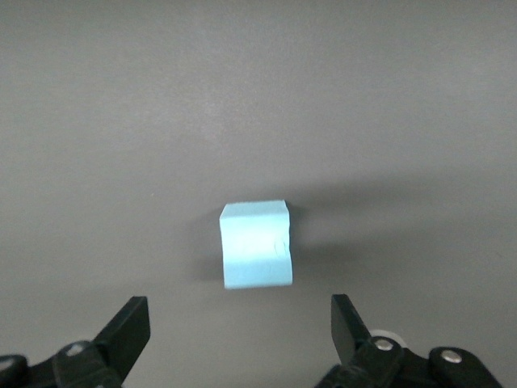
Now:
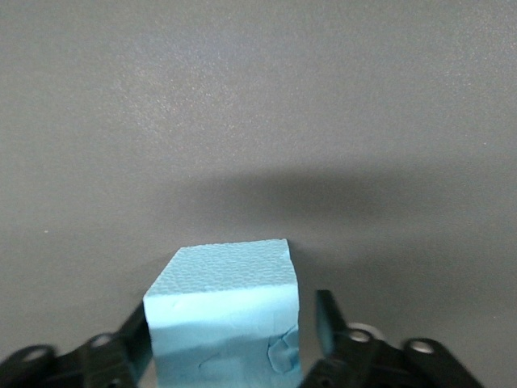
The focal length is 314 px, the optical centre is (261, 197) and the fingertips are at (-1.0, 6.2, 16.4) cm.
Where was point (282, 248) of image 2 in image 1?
[284, 205]
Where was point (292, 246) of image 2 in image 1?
[288, 203]
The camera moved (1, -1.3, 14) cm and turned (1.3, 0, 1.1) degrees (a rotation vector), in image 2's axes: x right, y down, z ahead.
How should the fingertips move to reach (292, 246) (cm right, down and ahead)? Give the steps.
Same point in image 1: (288, 203)
Lens distortion: small
Without the rotation = (288, 203) rotated by (-1.3, 0, -1.1) degrees = (288, 210)
Parallax in y = 210 - 246 = -36 px
Pixels from centre = 210 - 197 = 13 px
Depth = (focal length * move down - pixels from centre * move ahead) / parallax = (314 * (-1.3) - 13 * 14) / (-36) = (-408.2 - 182) / (-36) = -590.2 / (-36) = 16.4 cm
Right of the camera = (x - centre x) * depth / focal length = (292 - 261) * 16.4 / 314 = 1.6 cm
Down from the camera = (y - centre y) * depth / focal length = (246 - 197) * 16.4 / 314 = 2.6 cm
From the fingertips = (right, down, depth) - fingertips = (1.6, 2.6, 16.4) - (-1.0, 6.2, 16.4) = (2.6, -3.6, 0.0) cm
If I closed now, would that point be between the fingertips? no
